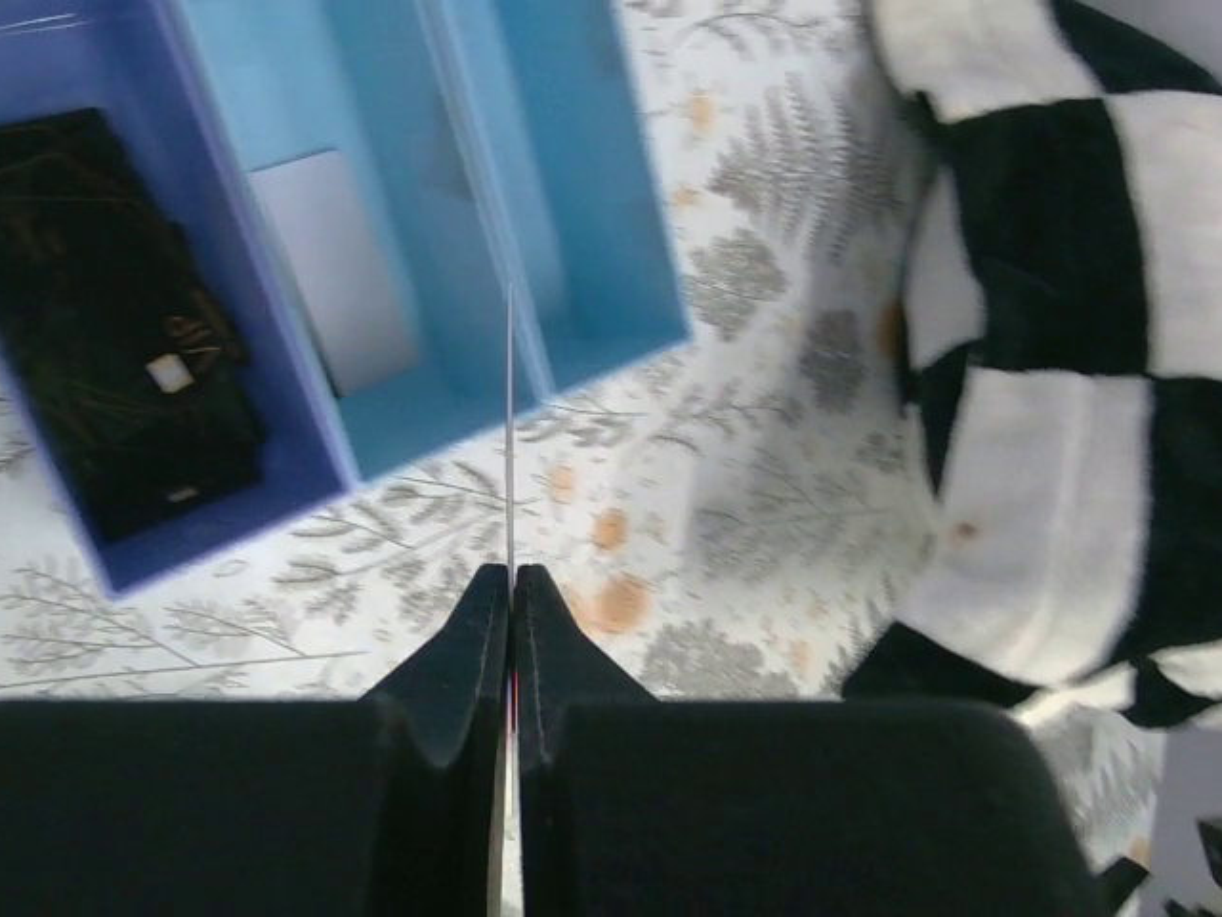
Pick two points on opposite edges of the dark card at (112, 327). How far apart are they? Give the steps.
Physical span ≈ 12.8 cm
Opposite edges: (12, 122), (199, 505)
Span in the image = sqrt((199 - 12)^2 + (505 - 122)^2) = 426 px
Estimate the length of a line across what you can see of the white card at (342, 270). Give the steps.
Physical span ≈ 8.5 cm
Opposite edges: (296, 158), (386, 376)
Span in the image = sqrt((386 - 296)^2 + (376 - 158)^2) = 236 px
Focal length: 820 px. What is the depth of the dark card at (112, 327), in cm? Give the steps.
Distance = focal length * physical span / span in the image = 820 * 12.8 / 426 = 24.6 cm
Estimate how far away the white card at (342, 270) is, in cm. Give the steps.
Distance = focal length * physical span / span in the image = 820 * 8.5 / 236 = 29.5 cm
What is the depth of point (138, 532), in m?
0.268
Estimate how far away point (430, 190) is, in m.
0.283
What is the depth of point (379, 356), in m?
0.319
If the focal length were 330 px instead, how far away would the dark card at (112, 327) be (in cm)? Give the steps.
Distance = focal length * physical span / span in the image = 330 * 12.8 / 426 = 9.9 cm
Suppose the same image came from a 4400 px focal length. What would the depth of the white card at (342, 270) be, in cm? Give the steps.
Distance = focal length * physical span / span in the image = 4400 * 8.5 / 236 = 158.5 cm
